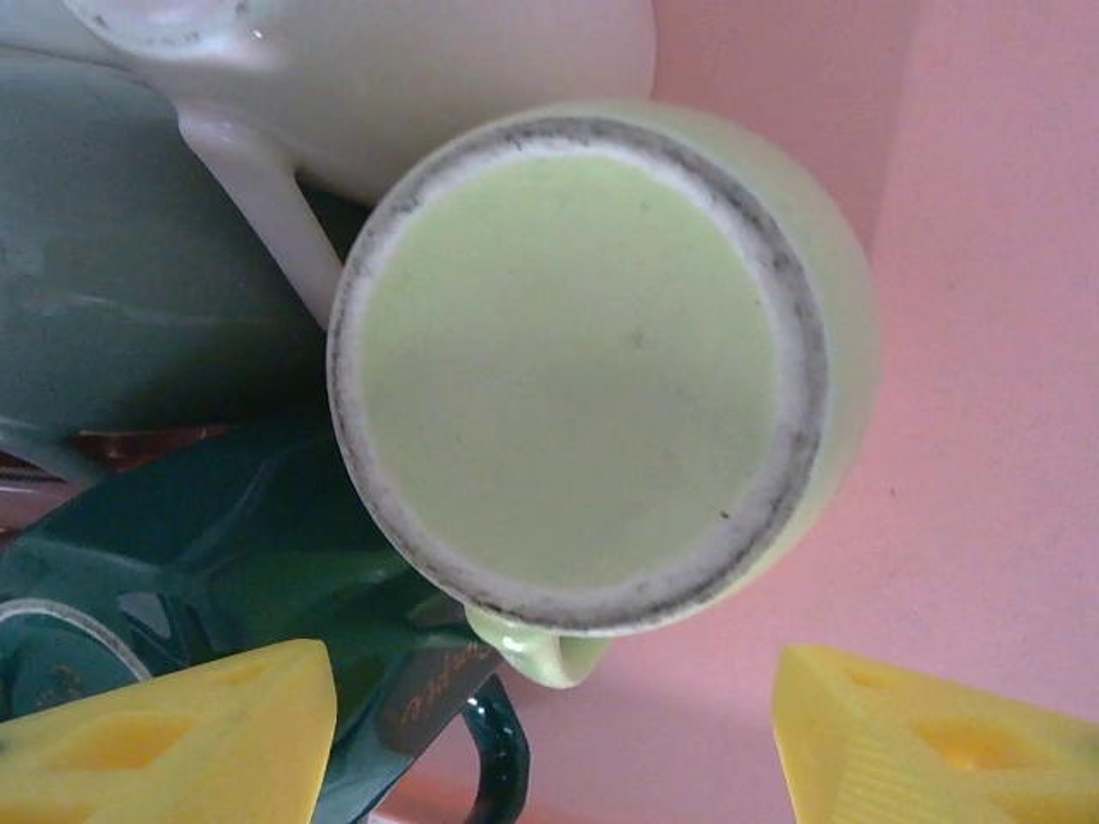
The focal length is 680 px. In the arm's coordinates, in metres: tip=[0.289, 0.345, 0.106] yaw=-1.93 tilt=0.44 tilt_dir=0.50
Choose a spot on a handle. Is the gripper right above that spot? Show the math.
Handle: pixel (534, 653)
Spot straight below the gripper: (563, 663)
Gap right in the picture ~ -0.004 m
Gap up in the picture ~ 0.002 m
Picture right, in the arm's axes = (cos(yaw), sin(yaw)) = (cos(-1.93), sin(-1.93)) = (-0.352, -0.936)
Picture up, in the arm's axes = (-sin(yaw), cos(yaw)) = (0.936, -0.352)
Move = gap right * picture right + gap up * picture up = -0.004 * (-0.352, -0.936) + 0.002 * (0.936, -0.352) = (0.003, 0.003) m
Target = tip + move = (0.289, 0.345) + (0.003, 0.003) = (0.292, 0.348) m
Length of the move = sqrt(0.003**2 + 0.003**2) = 0.004 m
Lined up (within 0.02 m)? 0.004 < 0.02, so yes
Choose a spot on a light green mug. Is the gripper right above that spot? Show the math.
Light green mug: pixel (584, 361)
Spot straight below the gripper: (563, 663)
Gap right in the picture ~ 0.008 m
Gap up in the picture ~ 0.045 m
Picture right, in the arm's axes = (cos(yaw), sin(yaw)) = (cos(-1.93), sin(-1.93)) = (-0.352, -0.936)
Picture up, in the arm's axes = (-sin(yaw), cos(yaw)) = (0.936, -0.352)
Move = gap right * picture right + gap up * picture up = 0.008 * (-0.352, -0.936) + 0.045 * (0.936, -0.352) = (0.039, -0.023) m
Target = tip + move = (0.289, 0.345) + (0.039, -0.023) = (0.328, 0.322) m
Length of the move = sqrt(0.039**2 + (-0.023)**2) = 0.045 m
Lined up (within 0.02 m)? 0.045 >= 0.02, so no
